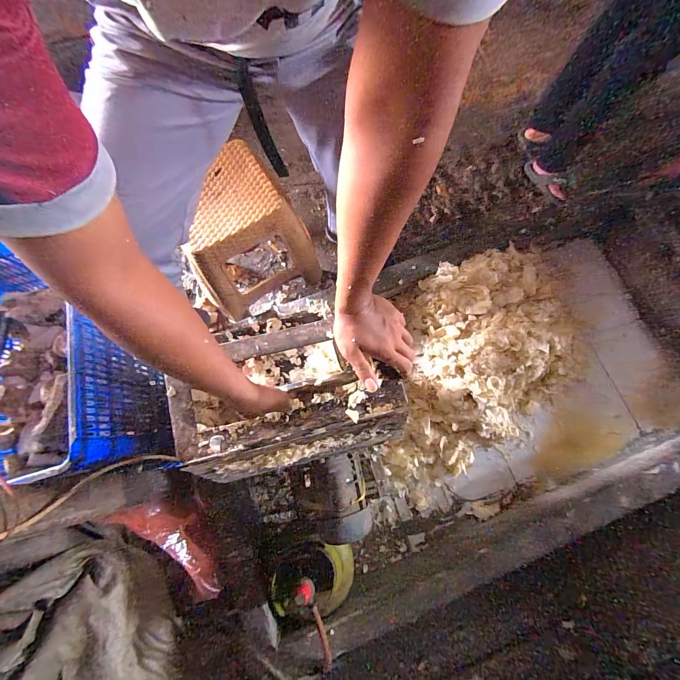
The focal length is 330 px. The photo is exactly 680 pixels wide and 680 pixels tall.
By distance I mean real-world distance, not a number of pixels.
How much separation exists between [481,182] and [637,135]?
63.5 centimetres

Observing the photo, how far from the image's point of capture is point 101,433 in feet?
2.290

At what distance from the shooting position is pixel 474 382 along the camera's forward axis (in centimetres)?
112.1

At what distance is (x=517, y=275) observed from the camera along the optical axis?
3.787 ft

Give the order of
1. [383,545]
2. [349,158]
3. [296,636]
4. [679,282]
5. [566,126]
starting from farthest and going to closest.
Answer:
[566,126] → [679,282] → [383,545] → [296,636] → [349,158]

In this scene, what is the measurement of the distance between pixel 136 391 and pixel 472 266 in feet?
3.627

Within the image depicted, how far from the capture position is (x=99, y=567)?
89.1 centimetres

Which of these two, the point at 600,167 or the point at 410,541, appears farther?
the point at 600,167

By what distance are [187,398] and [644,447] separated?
4.804ft

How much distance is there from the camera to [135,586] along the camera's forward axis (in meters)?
0.929

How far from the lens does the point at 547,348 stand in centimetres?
111.9

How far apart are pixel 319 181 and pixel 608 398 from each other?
149.5cm

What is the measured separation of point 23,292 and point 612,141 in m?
2.279

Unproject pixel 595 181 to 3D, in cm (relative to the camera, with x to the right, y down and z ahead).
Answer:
(114.3, -70.6, 146.8)

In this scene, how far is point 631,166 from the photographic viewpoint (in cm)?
144.2

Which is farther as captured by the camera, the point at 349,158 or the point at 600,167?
the point at 600,167

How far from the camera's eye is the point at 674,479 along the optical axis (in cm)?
104.7

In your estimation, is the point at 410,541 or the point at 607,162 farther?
the point at 607,162

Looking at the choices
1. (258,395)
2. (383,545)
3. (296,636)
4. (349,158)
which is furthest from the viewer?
(383,545)

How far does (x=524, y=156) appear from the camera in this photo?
4.841ft

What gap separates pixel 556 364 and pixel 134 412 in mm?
1368

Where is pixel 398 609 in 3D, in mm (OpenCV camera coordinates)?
(188, 870, 1062)

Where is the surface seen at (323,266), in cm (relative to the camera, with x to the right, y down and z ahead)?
(-7.3, -31.6, 142.3)
